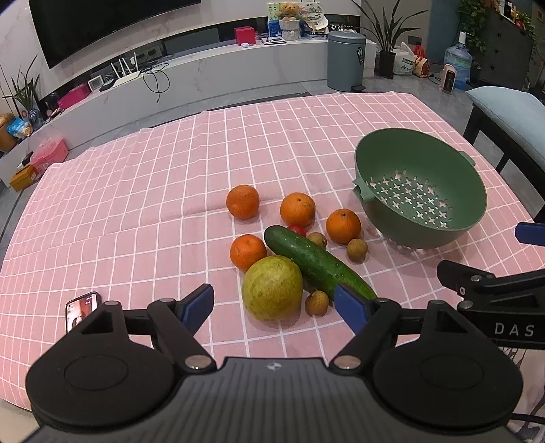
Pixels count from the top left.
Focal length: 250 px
Input: Which has the larger distance to the camera, the surface at [93, 58] or the surface at [100, 237]?
Output: the surface at [93, 58]
Input: How much further away from here is the surface at [82, 231] than the surface at [313, 343]?
Output: 125 millimetres
Input: is the surface at [236, 177] more distant from the lens than the surface at [175, 319]
Return a boolean.
Output: true
Input: Estimate the distance that separates the surface at [175, 319] and the surface at [100, 237].
Output: 381 millimetres
Input: Is distance camera to the surface at [309, 416] smaller than 70 millimetres? Return a boolean.
Output: true
Input: For the log: distance between the surface at [309, 416] and the surface at [236, 177]?
Output: 401 millimetres
Input: Distance of the surface at [82, 231] relative to the surface at [93, 58]?
Output: 1811 millimetres
